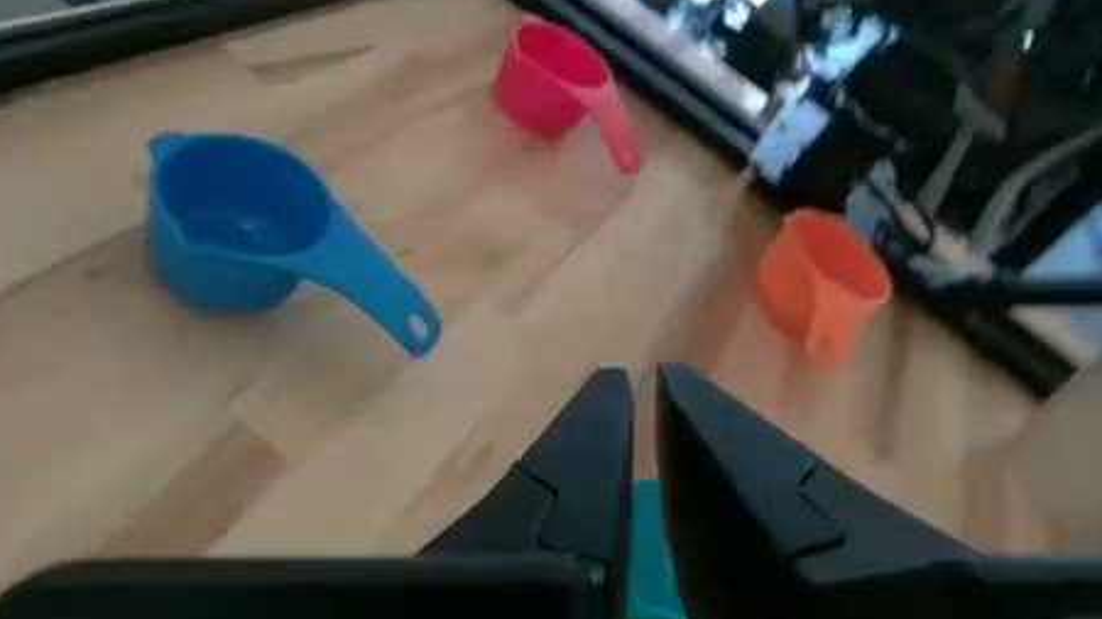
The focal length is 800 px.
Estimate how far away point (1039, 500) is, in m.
0.56
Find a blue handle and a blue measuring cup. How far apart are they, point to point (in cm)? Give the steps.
Blue handle: pixel (346, 263), depth ≈ 34.5 cm
Blue measuring cup: pixel (253, 231), depth ≈ 37.3 cm
Offset across the image ≈ 5.4 cm
Depth offset = 37.3 − 34.5 = 2.8 cm
Total distance = √(offset across the image² + depth offset²) = √(5.4² + 2.8²) = 6.1 cm
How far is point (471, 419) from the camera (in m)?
0.38
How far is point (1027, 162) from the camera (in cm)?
180.4
